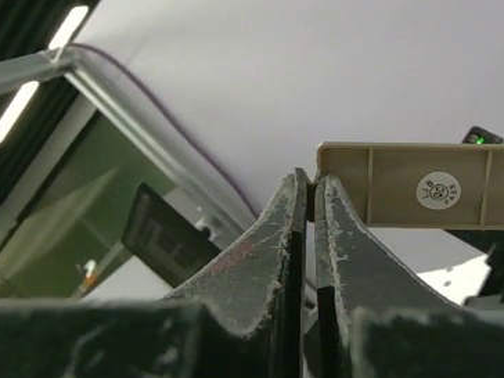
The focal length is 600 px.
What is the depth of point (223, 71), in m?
0.86
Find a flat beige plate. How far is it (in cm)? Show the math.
Position in the image: (429, 186)
Edges: (431, 227), (433, 144)
Size in pixels = sqrt((433 - 431)^2 + (227 - 144)^2) = 83 px
Real size: about 2.2 cm
Distance = focal length * real size / size in pixels = 600 * 2.2 / 83 = 15.9 cm
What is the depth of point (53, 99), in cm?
391.1
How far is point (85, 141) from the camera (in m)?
3.95
